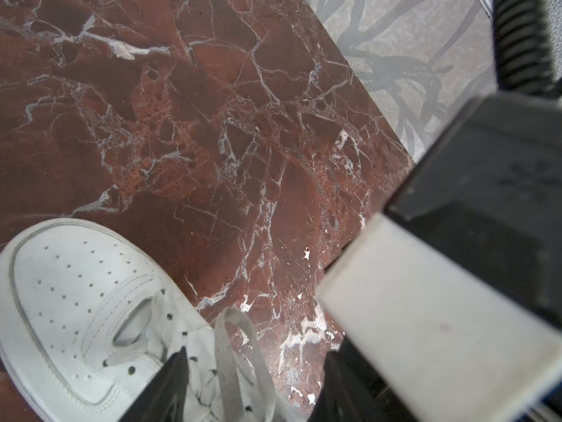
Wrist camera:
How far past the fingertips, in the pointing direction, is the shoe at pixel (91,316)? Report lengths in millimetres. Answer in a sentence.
The approach depth from the fingertips to the shoe at pixel (91,316) is about 40 millimetres.

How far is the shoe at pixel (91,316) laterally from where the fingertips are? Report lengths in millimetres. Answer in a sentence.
The side-to-side move that centers the gripper on the shoe at pixel (91,316) is 87 millimetres left.

